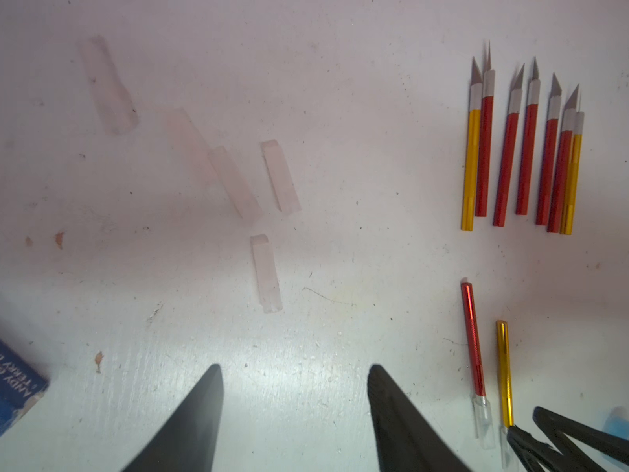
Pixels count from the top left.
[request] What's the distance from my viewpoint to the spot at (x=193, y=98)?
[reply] Roughly 14.6 cm
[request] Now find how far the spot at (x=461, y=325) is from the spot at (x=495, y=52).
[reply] Roughly 22.3 cm
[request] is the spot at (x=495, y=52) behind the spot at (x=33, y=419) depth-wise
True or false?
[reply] True
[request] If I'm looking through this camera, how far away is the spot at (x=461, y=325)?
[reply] Roughly 23.9 cm
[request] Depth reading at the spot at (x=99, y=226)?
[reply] Roughly 13.0 cm
